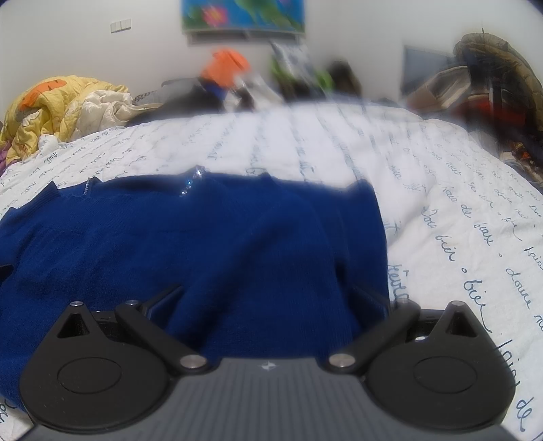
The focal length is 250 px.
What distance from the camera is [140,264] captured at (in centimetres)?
15.6

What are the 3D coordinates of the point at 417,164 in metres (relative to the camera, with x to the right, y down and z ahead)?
(0.223, -0.098, 0.331)

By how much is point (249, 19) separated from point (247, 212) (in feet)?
7.949

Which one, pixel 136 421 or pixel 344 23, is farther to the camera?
pixel 344 23

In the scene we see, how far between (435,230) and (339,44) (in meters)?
2.919

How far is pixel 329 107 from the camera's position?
0.649 m

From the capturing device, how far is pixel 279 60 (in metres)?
1.984

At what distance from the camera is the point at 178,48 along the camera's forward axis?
163.2 cm

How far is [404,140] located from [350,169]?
0.220 m

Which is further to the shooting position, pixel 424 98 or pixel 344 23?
pixel 344 23

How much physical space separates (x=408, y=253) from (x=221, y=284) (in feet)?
0.487

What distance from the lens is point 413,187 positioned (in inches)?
10.61

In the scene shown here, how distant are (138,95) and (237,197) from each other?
978mm

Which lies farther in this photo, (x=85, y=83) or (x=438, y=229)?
(x=85, y=83)

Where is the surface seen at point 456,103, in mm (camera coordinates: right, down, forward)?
(1066, -716, 1021)

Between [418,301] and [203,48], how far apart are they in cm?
235.1

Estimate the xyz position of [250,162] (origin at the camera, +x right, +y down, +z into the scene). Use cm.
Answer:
(-2.6, -8.8, 32.8)

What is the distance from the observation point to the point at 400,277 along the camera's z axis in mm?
163

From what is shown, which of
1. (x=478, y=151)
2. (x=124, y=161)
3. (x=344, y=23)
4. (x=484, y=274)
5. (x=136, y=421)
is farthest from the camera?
(x=344, y=23)

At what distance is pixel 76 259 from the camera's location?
0.147 meters

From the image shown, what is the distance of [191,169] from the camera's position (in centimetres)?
29.7

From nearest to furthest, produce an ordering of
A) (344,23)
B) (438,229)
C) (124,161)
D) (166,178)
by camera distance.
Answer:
1. (438,229)
2. (166,178)
3. (124,161)
4. (344,23)

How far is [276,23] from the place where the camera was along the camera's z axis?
72.18 inches
